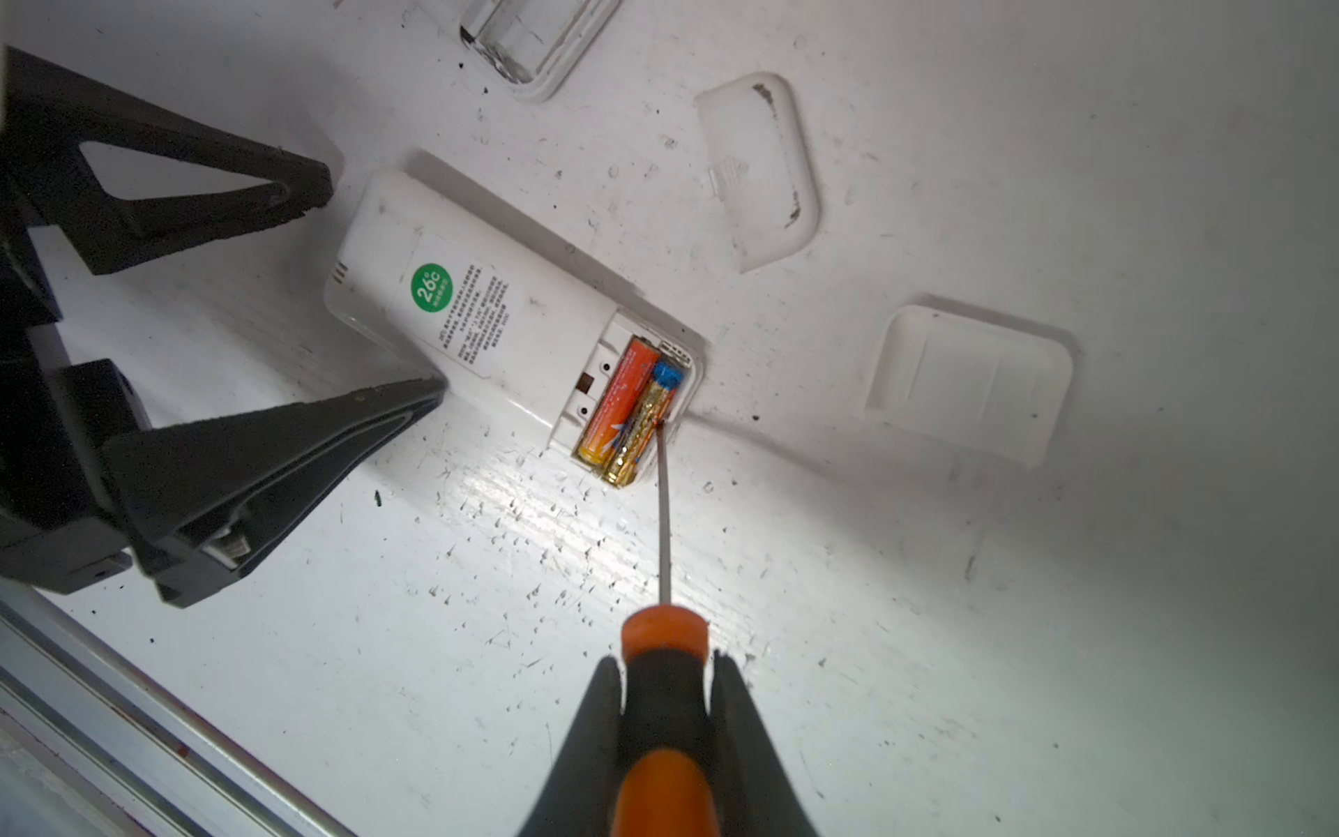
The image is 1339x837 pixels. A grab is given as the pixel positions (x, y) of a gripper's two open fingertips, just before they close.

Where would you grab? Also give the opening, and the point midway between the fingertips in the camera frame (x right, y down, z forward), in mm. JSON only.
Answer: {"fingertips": [[377, 424], [476, 190]], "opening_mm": 87, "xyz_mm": [-86, -33, 168]}

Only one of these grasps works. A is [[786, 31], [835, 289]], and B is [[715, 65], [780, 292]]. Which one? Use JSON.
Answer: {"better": "B", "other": "slips"}

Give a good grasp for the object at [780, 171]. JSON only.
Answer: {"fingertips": [[678, 204], [839, 146]]}

